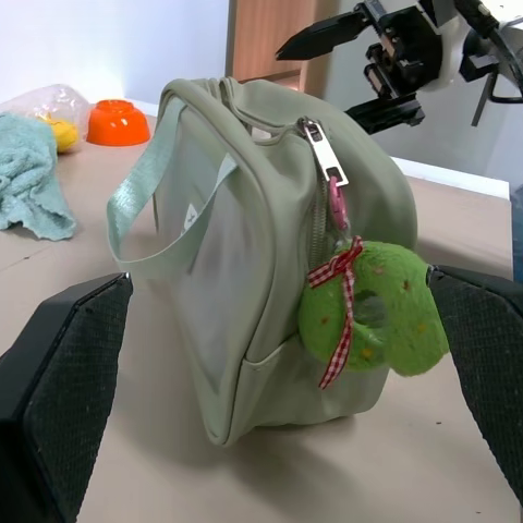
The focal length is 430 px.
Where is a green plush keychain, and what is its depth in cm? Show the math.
Pixel: (367, 313)
Opposite edges: (351, 244), (380, 365)
Size in pixels = √((380 - 351)² + (365 - 244)²) = 124 px
Actual size ≈ 4.9 cm
Distance from the camera = focal length × actual size / size in pixels = 430 × 4.9 / 124 = 17.0 cm
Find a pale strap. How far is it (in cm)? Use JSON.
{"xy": [135, 191], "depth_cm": 26.6}
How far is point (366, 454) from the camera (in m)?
0.230
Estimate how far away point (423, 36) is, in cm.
28.6
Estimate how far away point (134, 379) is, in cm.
26.1
